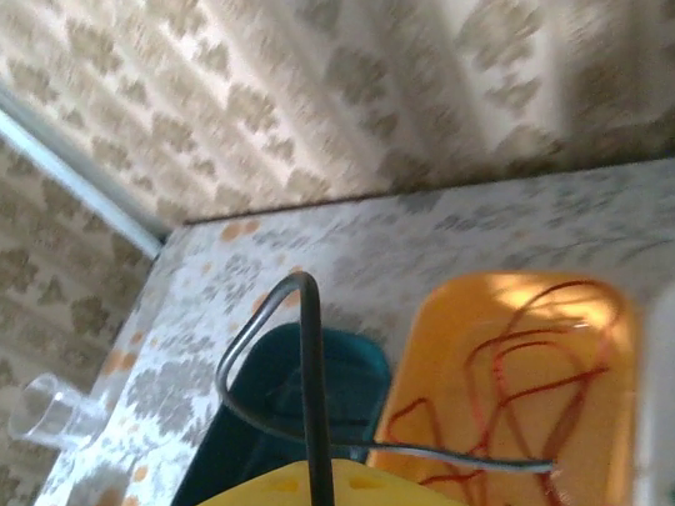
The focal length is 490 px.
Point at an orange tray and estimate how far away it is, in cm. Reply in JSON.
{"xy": [521, 352], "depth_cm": 41.7}
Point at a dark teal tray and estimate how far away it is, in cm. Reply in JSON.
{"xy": [235, 452], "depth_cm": 48.4}
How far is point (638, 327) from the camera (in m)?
0.32
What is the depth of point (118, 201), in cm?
81.6
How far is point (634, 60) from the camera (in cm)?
40.0
